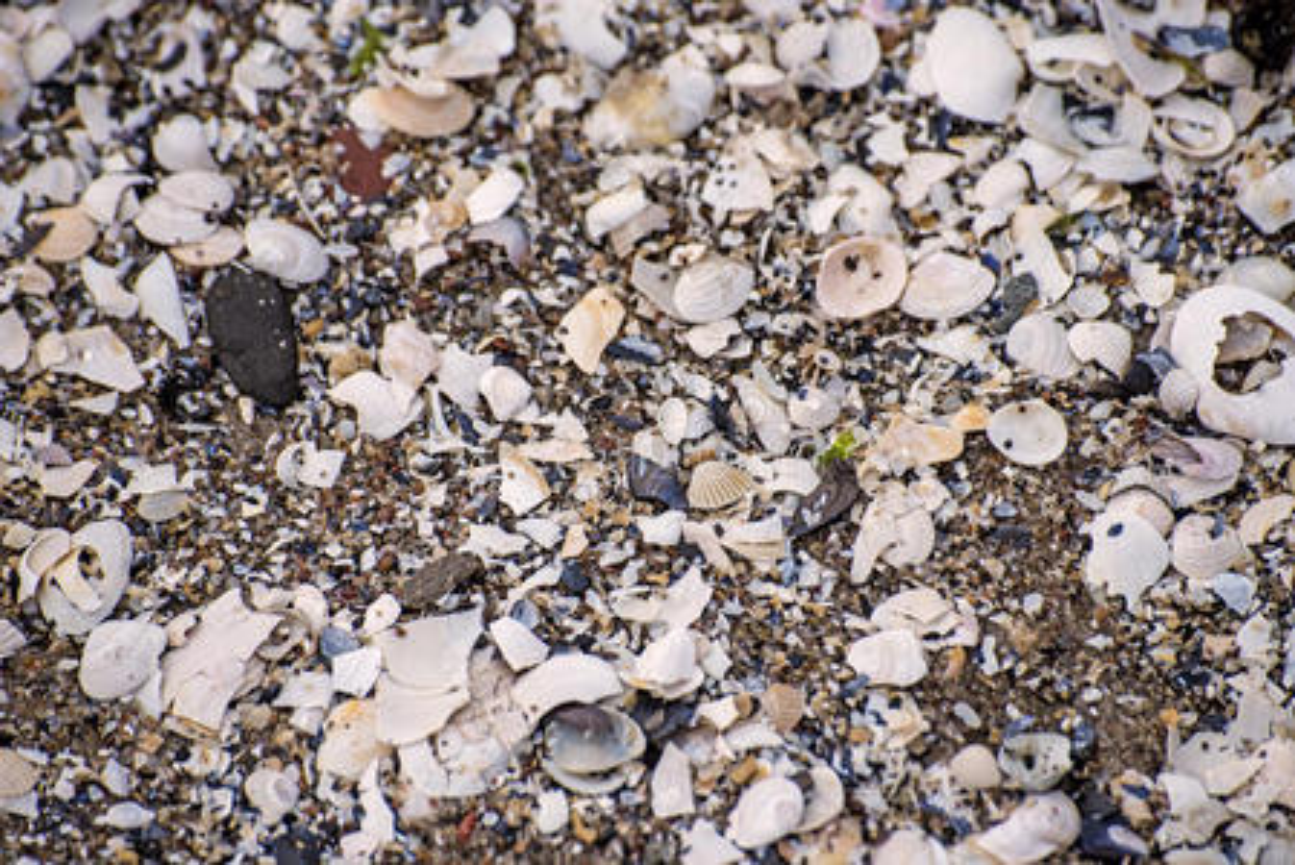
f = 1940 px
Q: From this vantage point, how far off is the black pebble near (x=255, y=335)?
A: 0.556 meters
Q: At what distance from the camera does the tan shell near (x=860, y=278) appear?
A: 0.556 meters
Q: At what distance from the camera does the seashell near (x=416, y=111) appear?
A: 0.587 meters
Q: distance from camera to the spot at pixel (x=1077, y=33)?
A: 0.585 meters
